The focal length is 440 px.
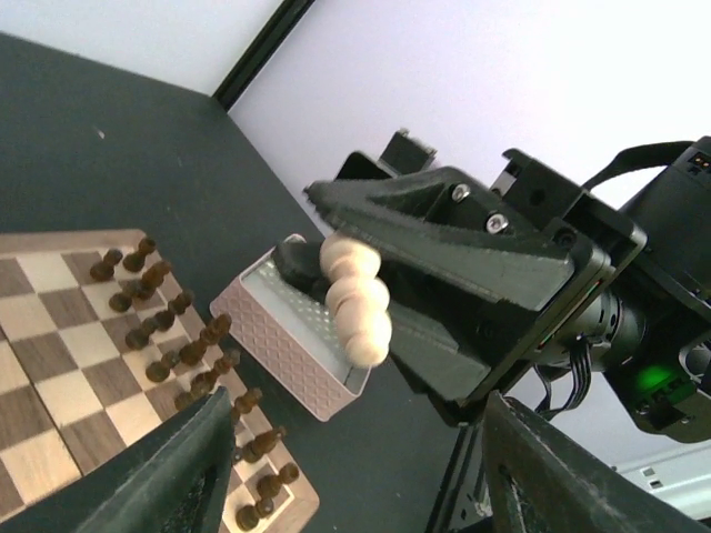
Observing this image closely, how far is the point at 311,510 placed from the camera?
0.340 metres

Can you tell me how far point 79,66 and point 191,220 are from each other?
0.257m

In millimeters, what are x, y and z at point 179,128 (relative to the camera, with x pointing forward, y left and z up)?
(624, 256, 203)

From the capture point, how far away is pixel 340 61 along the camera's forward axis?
2.461 ft

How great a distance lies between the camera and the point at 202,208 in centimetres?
53.7

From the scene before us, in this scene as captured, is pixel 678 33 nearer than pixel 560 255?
No

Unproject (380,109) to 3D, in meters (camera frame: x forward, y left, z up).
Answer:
(0.735, -0.039, 0.270)

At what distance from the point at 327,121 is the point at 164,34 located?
28.3cm

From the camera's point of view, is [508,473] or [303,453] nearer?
[508,473]

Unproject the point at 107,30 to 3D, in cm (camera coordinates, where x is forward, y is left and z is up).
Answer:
(59.1, 34.3, 32.7)

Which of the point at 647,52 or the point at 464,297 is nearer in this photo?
the point at 464,297

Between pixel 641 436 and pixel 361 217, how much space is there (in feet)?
2.443

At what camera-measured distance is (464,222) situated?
0.500 feet

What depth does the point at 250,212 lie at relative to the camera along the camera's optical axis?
0.617 metres

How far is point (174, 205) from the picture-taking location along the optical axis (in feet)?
1.638

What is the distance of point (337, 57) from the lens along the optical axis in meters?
0.751

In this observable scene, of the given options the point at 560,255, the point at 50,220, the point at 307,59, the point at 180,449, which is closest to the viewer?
the point at 180,449

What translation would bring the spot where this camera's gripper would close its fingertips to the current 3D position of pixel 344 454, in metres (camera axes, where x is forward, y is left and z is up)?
(0.346, 0.013, -0.155)

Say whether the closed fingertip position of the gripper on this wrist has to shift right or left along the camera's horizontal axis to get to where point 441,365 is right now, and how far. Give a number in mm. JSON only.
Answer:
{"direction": "right", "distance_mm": 27}

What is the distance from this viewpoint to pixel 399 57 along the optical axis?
2.331ft

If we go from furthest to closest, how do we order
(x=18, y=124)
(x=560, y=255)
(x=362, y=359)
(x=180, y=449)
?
(x=18, y=124) → (x=560, y=255) → (x=362, y=359) → (x=180, y=449)

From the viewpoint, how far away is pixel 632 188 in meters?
0.609

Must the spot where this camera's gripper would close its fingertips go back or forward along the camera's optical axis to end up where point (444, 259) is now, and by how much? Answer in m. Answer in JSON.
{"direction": "forward", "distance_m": 0.026}

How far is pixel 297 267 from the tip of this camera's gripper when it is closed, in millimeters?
45

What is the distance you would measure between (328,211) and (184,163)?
1.723 ft

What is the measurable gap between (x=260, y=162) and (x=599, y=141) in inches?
20.87

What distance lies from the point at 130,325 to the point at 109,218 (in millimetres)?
143
